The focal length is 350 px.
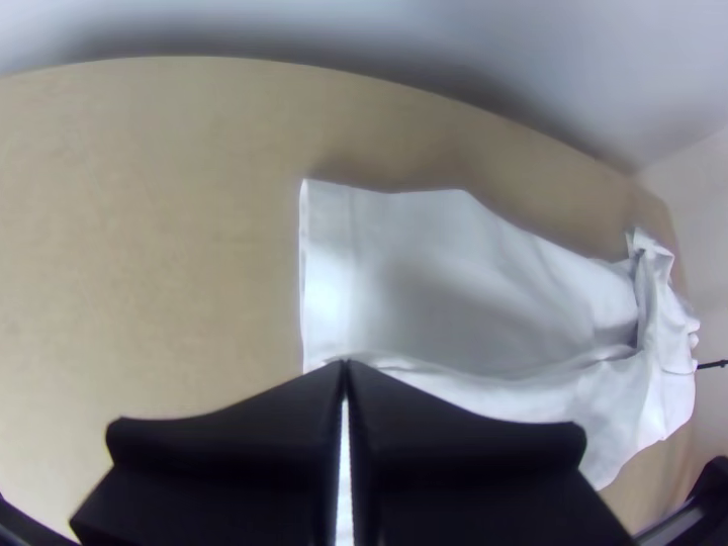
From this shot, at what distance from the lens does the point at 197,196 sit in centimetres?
17.8

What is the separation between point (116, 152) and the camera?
0.531 ft

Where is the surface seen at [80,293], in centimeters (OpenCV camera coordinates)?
(-14.7, 1.0, 13.8)

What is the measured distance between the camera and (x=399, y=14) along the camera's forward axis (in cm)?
36.5

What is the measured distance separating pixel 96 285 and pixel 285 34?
403 mm

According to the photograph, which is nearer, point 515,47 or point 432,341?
point 432,341

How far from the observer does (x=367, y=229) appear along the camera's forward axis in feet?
0.57

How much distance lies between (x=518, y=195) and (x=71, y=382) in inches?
14.11

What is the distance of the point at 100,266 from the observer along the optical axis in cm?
14.6

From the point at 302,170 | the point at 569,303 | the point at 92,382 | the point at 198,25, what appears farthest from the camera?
the point at 198,25

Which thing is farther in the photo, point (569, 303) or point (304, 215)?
point (569, 303)

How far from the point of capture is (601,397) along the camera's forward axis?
24.5 cm

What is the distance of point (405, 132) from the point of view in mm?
254

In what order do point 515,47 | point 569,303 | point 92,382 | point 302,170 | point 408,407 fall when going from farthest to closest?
point 515,47, point 569,303, point 302,170, point 92,382, point 408,407

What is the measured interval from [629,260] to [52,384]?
0.57 m

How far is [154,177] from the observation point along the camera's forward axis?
0.17m

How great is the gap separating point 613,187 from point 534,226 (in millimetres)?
269

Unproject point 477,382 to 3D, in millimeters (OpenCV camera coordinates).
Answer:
(64, 60, 180)

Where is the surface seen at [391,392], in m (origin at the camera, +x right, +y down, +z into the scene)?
(0.006, 0.026, 0.074)

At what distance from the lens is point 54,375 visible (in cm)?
12.0

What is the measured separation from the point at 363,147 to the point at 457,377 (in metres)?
0.16

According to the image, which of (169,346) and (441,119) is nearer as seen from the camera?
(169,346)

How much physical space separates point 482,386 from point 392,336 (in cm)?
6.2
